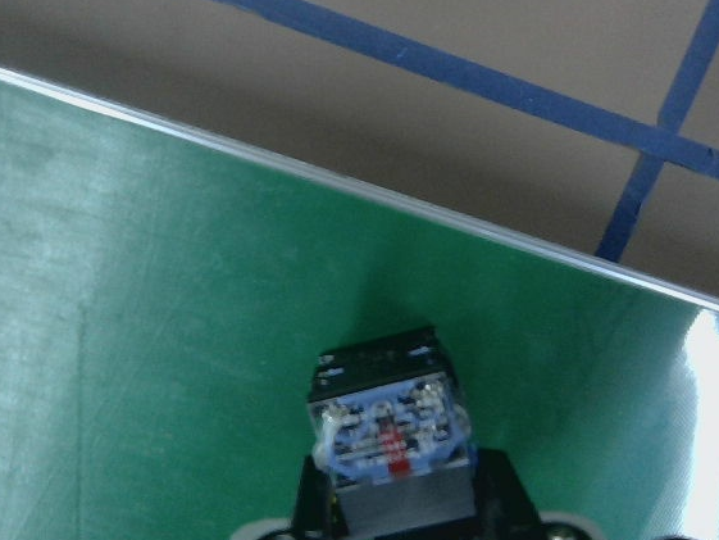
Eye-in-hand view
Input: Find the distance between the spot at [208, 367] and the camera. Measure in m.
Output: Depth: 0.160 metres.
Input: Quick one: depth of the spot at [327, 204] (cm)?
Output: The camera is 15.0 centimetres from the spot at [327, 204].
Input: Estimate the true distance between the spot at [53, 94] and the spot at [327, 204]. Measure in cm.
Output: Approximately 7.0 centimetres.
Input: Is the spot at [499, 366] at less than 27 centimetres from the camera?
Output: Yep.
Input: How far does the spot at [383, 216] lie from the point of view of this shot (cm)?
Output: Approximately 15.1 centimetres.
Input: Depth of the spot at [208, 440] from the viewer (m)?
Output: 0.165 metres.
